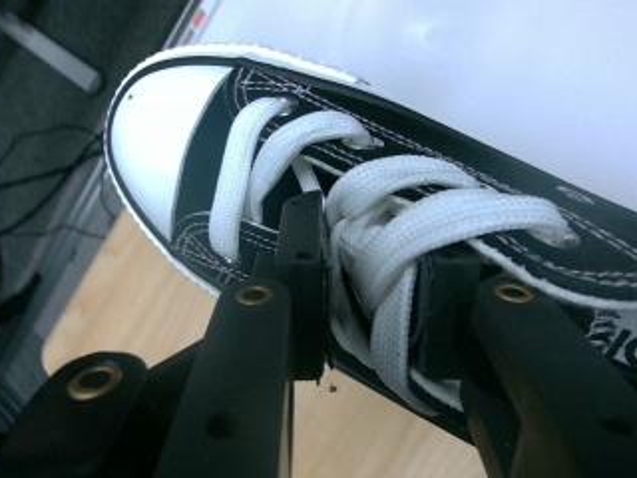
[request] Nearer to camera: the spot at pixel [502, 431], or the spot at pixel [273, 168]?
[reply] the spot at pixel [502, 431]
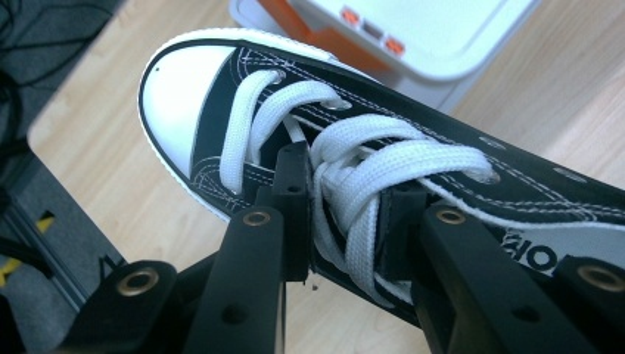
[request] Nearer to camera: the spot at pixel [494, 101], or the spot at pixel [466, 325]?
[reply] the spot at pixel [466, 325]
